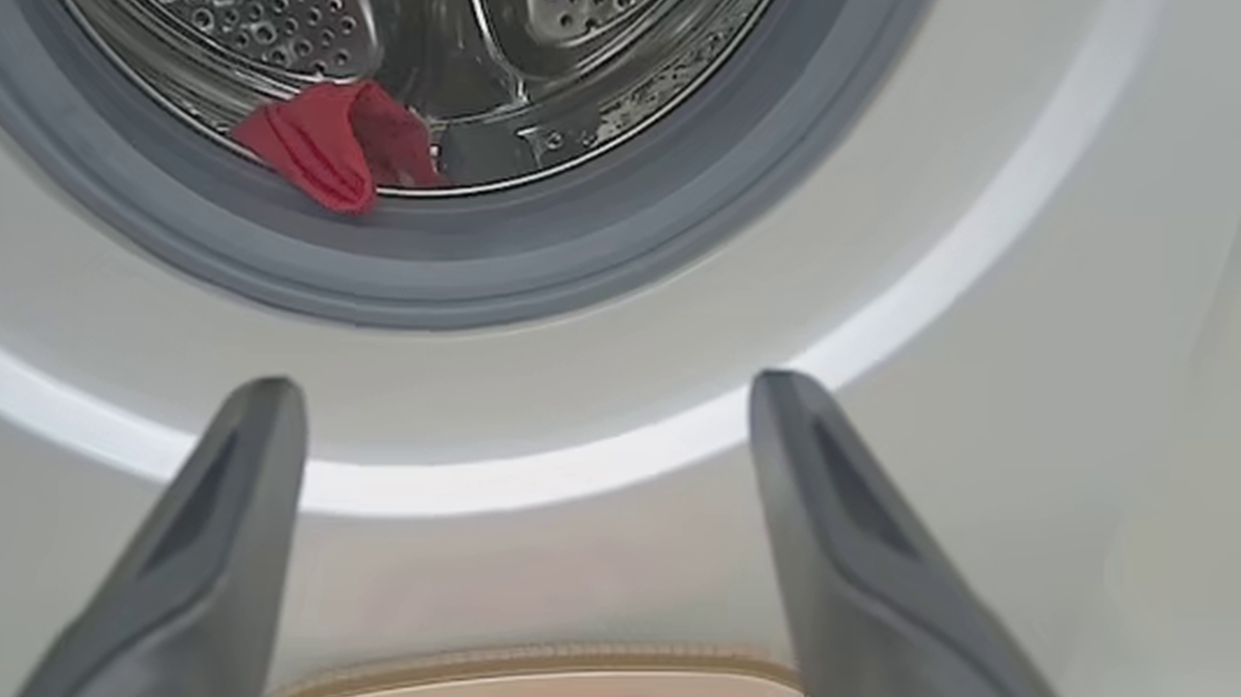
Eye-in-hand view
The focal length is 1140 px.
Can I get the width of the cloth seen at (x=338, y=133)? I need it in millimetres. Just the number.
55
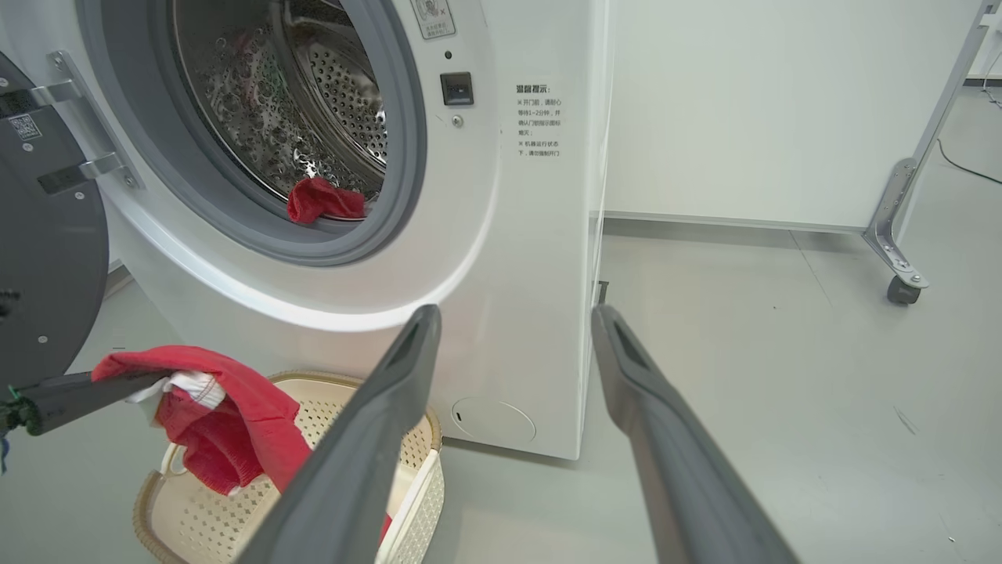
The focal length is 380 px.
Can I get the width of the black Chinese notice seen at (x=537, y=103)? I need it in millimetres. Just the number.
30
